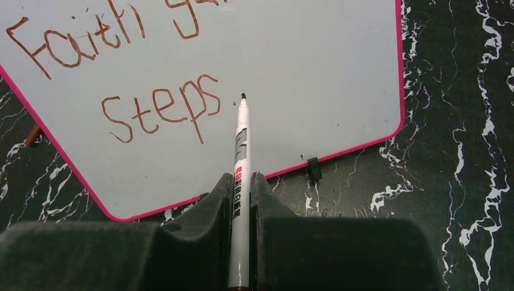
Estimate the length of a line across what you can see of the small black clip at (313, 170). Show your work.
True span ≈ 3.1 cm
Edge pixels: (311, 158), (316, 181)
Apparent span = sqrt((316 - 311)^2 + (181 - 158)^2) = 24 px
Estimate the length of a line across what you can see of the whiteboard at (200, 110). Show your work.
True span ≈ 44.0 cm
Edge pixels: (29, 110), (403, 110)
Apparent span = 403 - 29 = 374 px
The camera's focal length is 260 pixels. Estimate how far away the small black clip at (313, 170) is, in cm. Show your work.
Distance = focal length * true span / apparent span = 260 * 3.1 / 24 = 33.6 cm
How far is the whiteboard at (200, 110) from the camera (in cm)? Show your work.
Distance = focal length * true span / apparent span = 260 * 44.0 / 374 = 30.6 cm
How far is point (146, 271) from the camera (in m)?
0.034
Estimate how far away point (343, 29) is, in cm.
28.4
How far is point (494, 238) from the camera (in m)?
0.315
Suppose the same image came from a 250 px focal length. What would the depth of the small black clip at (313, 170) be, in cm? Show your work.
Distance = focal length * true span / apparent span = 250 * 3.1 / 24 = 32.3 cm
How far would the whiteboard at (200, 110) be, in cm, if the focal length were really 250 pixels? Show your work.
Distance = focal length * true span / apparent span = 250 * 44.0 / 374 = 29.4 cm
